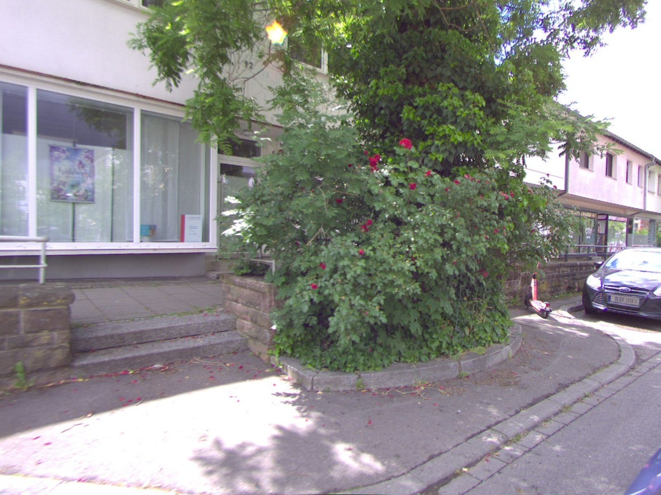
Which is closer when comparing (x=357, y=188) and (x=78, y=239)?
(x=357, y=188)

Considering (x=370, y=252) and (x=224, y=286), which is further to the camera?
(x=224, y=286)

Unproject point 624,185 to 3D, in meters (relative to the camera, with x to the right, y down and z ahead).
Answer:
(15.81, -3.24, 21.44)

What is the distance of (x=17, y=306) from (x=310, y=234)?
2.52 m

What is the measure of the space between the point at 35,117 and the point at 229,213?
4053 millimetres

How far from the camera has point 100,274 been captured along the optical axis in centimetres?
702

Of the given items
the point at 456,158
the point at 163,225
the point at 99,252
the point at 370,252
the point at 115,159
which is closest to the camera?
the point at 370,252

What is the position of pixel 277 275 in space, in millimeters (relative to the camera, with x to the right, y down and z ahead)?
(-576, 293, 4458)

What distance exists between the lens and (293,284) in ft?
13.7

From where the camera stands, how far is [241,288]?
492 centimetres

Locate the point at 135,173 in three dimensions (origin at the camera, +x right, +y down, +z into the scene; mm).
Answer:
(-3189, -1168, 6823)

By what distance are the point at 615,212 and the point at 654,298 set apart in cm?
1856

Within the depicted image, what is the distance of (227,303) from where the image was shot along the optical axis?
520cm

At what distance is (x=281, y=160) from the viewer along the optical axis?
3.61 m

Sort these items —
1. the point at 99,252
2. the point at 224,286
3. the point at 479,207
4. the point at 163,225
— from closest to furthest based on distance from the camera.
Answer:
the point at 479,207, the point at 224,286, the point at 99,252, the point at 163,225

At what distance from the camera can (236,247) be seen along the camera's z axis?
465 centimetres

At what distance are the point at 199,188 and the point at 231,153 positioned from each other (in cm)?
313

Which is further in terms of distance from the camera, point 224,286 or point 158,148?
point 158,148

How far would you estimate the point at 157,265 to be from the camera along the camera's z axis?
24.9 ft

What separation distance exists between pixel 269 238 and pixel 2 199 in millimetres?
4727

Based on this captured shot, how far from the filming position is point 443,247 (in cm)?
374

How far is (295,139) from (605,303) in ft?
24.2

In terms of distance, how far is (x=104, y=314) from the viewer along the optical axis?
15.8 feet
